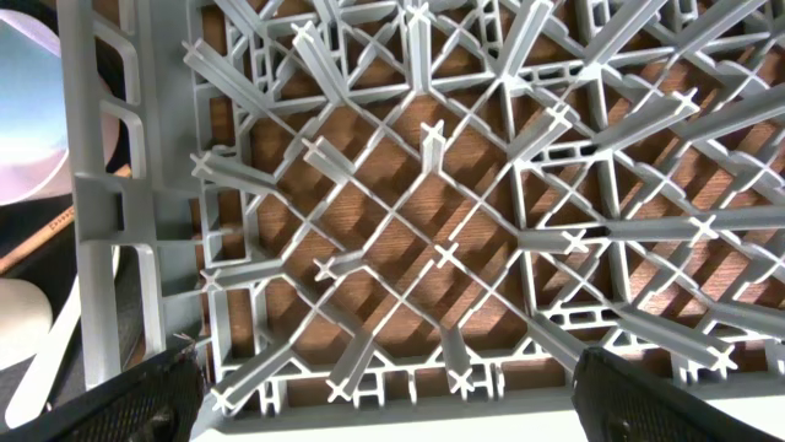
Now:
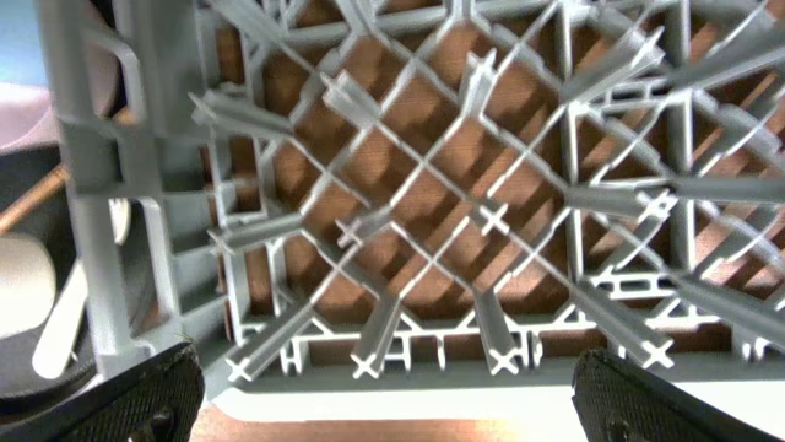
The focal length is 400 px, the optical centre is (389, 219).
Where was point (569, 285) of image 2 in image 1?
[525, 319]
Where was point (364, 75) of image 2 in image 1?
[340, 138]
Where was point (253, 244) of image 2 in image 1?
[238, 286]
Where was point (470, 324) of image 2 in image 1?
[438, 359]
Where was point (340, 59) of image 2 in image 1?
[319, 125]
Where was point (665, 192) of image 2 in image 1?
[601, 235]
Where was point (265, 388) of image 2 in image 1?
[245, 429]
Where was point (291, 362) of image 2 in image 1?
[269, 403]
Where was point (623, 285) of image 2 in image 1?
[572, 317]
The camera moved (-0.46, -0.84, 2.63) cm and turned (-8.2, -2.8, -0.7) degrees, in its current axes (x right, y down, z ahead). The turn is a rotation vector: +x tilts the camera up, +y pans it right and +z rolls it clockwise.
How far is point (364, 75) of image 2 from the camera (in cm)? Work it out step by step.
In image 1: (340, 138)
Lens distortion: small
Corrected for the turn = (340, 138) rotated by (8.2, 2.8, 0.7) degrees = (360, 76)
Parallax in x = 360 − 364 = -4 px, too small to triangulate
Depth by eye ≈ 23.2 cm
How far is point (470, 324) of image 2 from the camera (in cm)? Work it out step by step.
In image 1: (438, 359)
Lens distortion: small
Corrected for the turn = (438, 359) rotated by (8.2, 2.8, 0.7) degrees = (454, 299)
Parallax in y = 299 − 324 = -25 px
Pixels from centre = 299 − 219 = 80 px
Depth = (focal length × move down − pixels from centre × move ahead) / parallax = (400 × (-0.84) − 80 × 2.63) / (-25) = (-336 − 210.4) / (-25) = -546.4 / (-25) = 21.9 cm
